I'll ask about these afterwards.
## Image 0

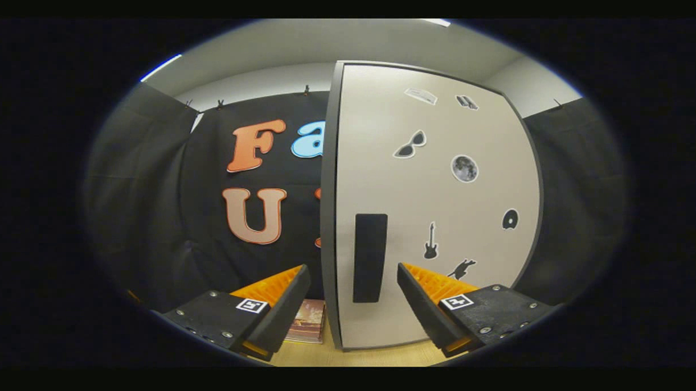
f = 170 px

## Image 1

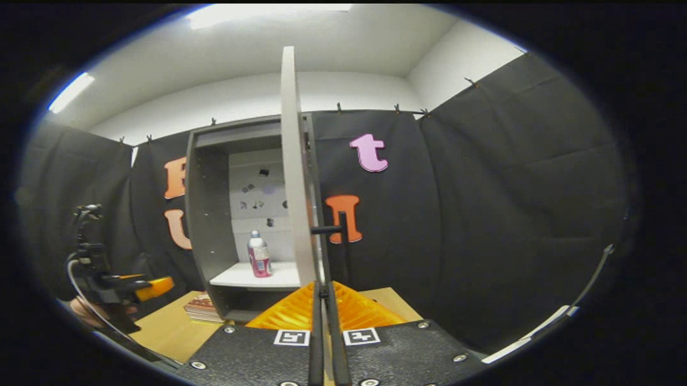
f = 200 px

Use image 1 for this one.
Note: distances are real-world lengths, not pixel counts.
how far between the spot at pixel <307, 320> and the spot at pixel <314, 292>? The distance of the spot at pixel <307, 320> from the spot at pixel <314, 292> is about 0.035 m.
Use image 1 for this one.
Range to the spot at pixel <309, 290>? The distance from the camera to the spot at pixel <309, 290> is 0.114 m.
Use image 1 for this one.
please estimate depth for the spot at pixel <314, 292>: The spot at pixel <314, 292> sits 0.111 m from the camera.
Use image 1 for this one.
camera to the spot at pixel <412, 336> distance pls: Looking through the camera, the spot at pixel <412, 336> is about 0.053 m away.
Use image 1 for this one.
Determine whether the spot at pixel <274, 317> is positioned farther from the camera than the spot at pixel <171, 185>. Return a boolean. False
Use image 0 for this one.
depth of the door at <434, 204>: By my estimate, the door at <434, 204> is 0.208 m from the camera.
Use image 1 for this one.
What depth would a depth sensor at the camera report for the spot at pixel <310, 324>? The spot at pixel <310, 324> is at a depth of 0.071 m.
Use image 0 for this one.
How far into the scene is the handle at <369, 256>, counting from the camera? The handle at <369, 256> appears at a camera distance of 0.190 m.
